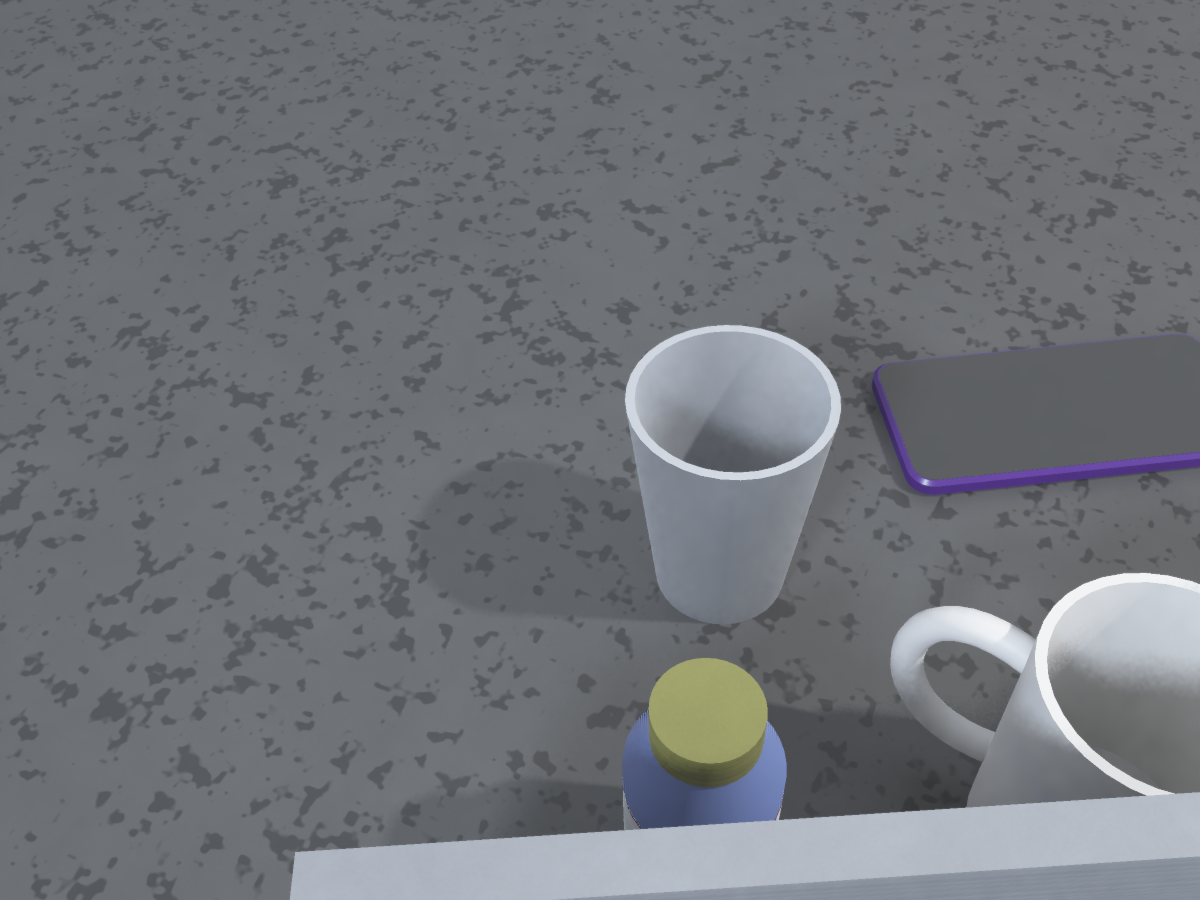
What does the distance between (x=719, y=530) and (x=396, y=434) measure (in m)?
0.172

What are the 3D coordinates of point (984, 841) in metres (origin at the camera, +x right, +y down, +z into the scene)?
(0.081, 0.082, 0.256)

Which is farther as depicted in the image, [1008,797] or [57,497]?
[57,497]

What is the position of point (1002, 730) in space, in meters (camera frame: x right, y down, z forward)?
(0.114, 0.080, 0.346)

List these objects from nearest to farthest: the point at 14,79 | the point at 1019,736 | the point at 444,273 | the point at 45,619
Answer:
1. the point at 1019,736
2. the point at 45,619
3. the point at 444,273
4. the point at 14,79

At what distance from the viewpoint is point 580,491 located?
0.479 m

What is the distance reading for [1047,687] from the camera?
311mm

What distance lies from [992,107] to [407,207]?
1.026 feet

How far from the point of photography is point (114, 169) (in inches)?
24.88

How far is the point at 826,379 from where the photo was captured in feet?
1.269

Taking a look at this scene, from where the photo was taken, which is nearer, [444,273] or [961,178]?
[444,273]

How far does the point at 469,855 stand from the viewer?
0.257m

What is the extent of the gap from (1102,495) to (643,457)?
0.202 m

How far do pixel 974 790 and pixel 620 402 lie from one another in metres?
0.212

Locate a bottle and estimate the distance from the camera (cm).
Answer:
[703, 751], 30.0 cm

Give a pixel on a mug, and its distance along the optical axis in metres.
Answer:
[1097, 683], 0.370 metres

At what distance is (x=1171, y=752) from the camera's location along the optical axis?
37.3 cm

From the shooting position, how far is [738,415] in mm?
426

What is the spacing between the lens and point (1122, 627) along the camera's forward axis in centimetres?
34.8
